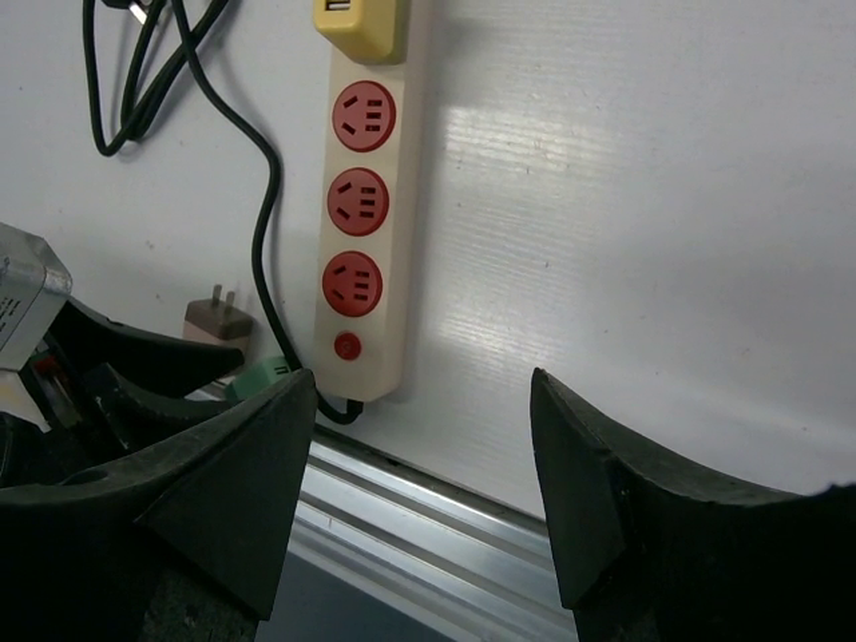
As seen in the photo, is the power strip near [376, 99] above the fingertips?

yep

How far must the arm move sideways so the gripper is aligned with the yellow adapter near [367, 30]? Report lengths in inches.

left by 1.1 inches

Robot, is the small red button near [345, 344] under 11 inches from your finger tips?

yep

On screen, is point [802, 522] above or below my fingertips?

below

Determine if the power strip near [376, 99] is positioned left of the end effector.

yep

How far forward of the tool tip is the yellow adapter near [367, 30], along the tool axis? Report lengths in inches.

approx. 6.3 inches

